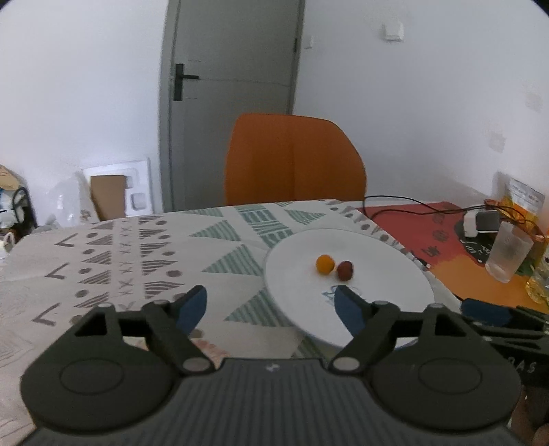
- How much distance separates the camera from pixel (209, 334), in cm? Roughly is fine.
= 23
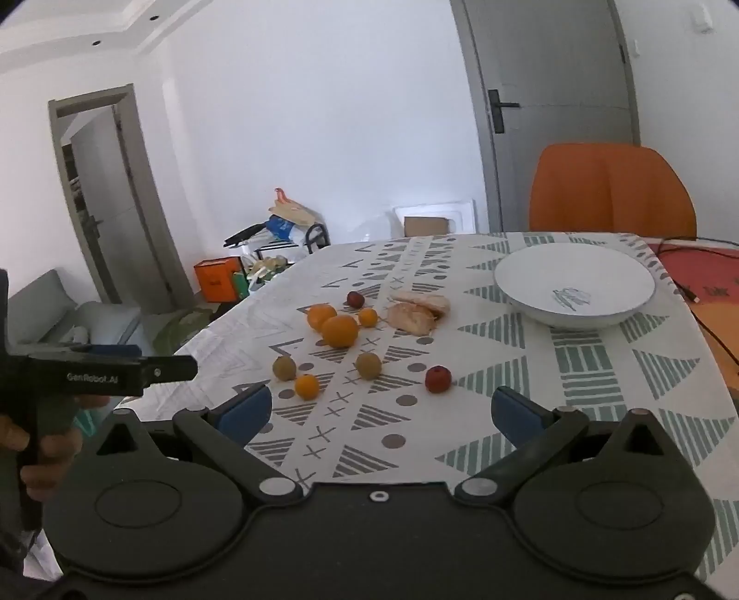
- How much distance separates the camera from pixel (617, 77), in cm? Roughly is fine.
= 114
